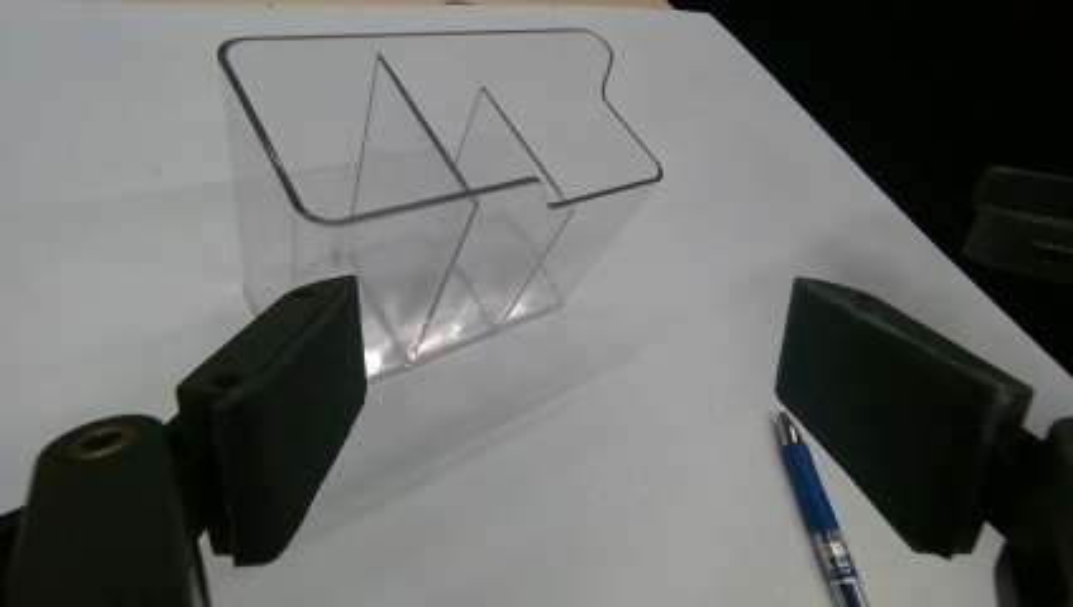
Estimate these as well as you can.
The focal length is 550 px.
| the organizer measured width (inches) | 5.4 |
| farther one between the pen and the organizer | pen |
| Euclidean the pen at (x=828, y=542)–the organizer at (x=444, y=170) (inches) | 8.5 |
